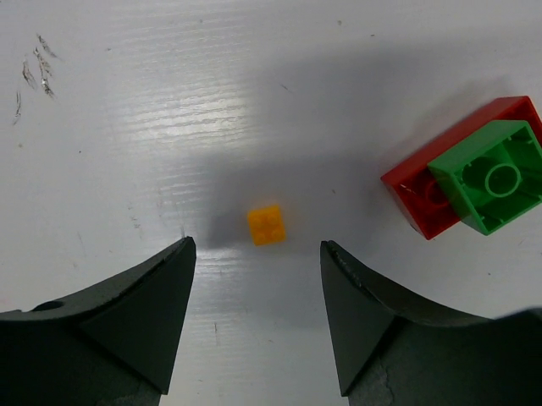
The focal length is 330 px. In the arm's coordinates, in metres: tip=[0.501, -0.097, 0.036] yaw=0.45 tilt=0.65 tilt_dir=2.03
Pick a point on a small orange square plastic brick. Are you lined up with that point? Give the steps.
Small orange square plastic brick: at (267, 225)
Spot straight below the gripper: (258, 234)
Error right in the picture ≈ 0.004 m
Error up in the picture ≈ 0.004 m
Picture right, in the arm's axes = (cos(yaw), sin(yaw)) = (cos(0.45), sin(0.45)) = (0.900, 0.435)
Picture up, in the arm's axes = (-sin(yaw), cos(yaw)) = (-0.435, 0.900)
Move = error right * picture right + error up * picture up = 0.004 * (0.900, 0.435) + 0.004 * (-0.435, 0.900) = (0.002, 0.005) m
New position = tip + move = (0.501, -0.097) + (0.002, 0.005) = (0.503, -0.092) m
Distance to move = sqrt(0.002^2 + 0.005^2) = 0.005 m
Lined up (within 0.02 m)? 0.005 < 0.02, so yes
